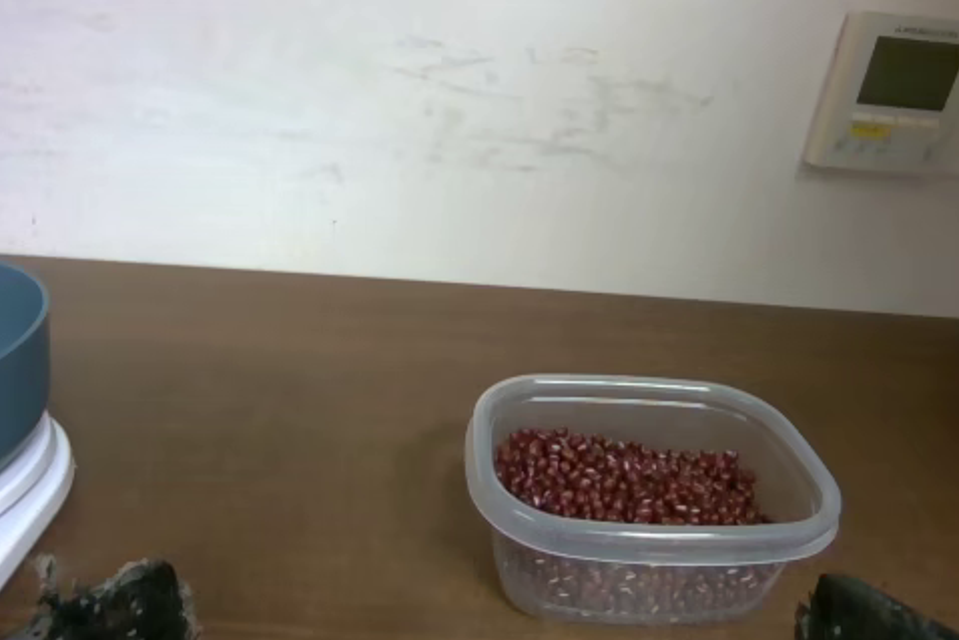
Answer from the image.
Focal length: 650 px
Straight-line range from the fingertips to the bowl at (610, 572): 0.18 m.
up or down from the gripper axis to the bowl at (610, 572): Down.
